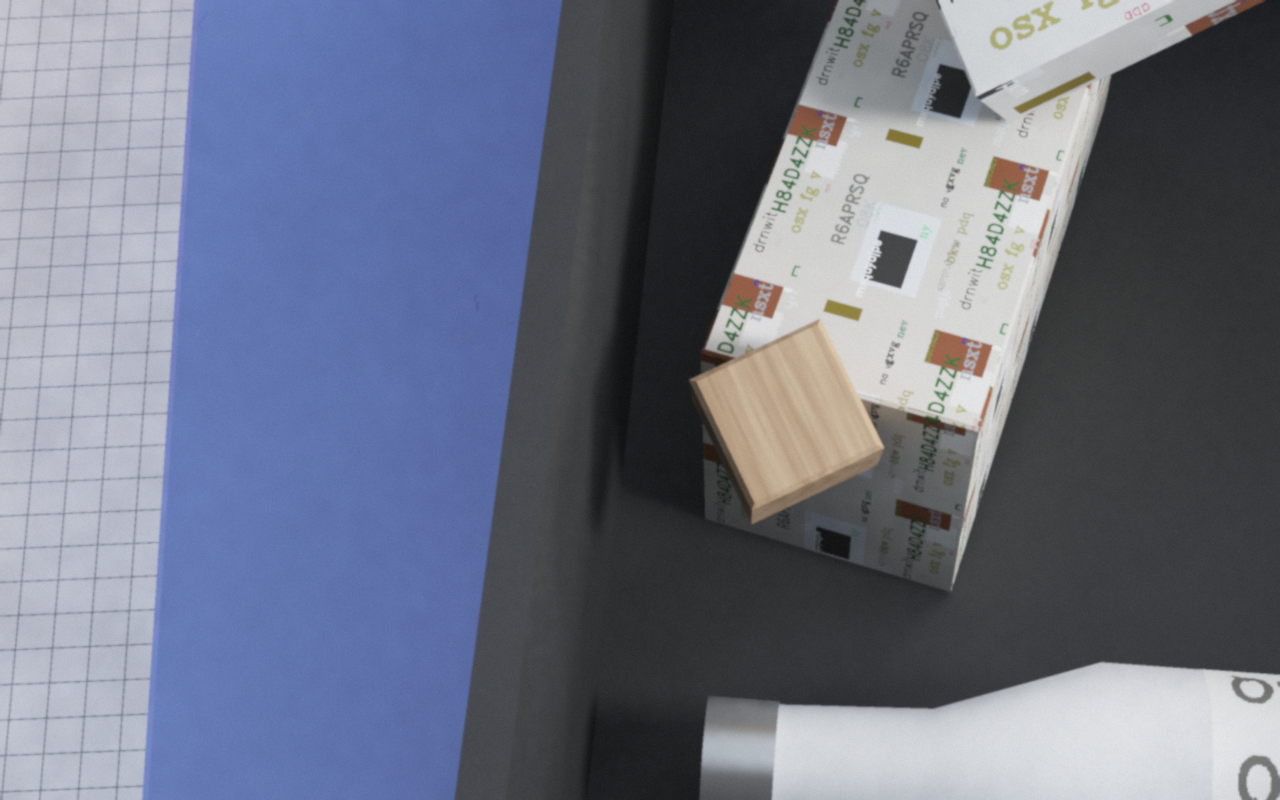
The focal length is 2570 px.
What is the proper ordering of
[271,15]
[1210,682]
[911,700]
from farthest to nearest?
1. [271,15]
2. [911,700]
3. [1210,682]

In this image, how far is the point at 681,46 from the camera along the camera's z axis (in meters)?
0.754

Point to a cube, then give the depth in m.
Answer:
(786, 421), 0.565 m

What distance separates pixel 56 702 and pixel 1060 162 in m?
0.839

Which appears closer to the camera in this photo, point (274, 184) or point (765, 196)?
point (765, 196)

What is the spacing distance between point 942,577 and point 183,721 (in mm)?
199

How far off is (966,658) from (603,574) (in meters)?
0.096

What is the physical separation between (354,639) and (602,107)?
178mm

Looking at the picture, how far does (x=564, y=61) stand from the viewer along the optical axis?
1.799ft

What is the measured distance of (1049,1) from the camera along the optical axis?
23.27 inches

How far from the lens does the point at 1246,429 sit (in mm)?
688

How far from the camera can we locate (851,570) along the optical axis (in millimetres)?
672

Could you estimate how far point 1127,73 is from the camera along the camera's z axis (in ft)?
2.441

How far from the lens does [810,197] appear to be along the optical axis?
620 millimetres

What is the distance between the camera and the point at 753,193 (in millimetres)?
729

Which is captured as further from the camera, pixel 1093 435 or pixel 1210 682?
pixel 1093 435

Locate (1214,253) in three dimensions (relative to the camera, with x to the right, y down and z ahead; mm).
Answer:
(160, -41, 714)

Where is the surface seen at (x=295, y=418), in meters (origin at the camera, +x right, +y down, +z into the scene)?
(-0.094, 0.005, 0.703)
